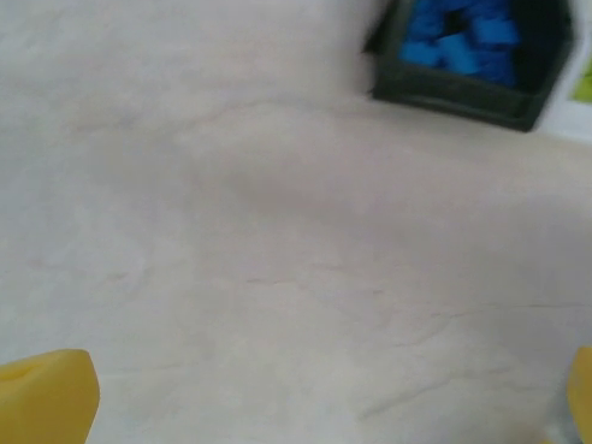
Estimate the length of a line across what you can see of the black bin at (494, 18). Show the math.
Real span ≈ 12.4 cm
Edge pixels: (378, 18), (572, 18)
Apparent span = 572 - 378 = 194 px
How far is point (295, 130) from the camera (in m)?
0.310
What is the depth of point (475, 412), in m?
0.282
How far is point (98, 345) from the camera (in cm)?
24.0
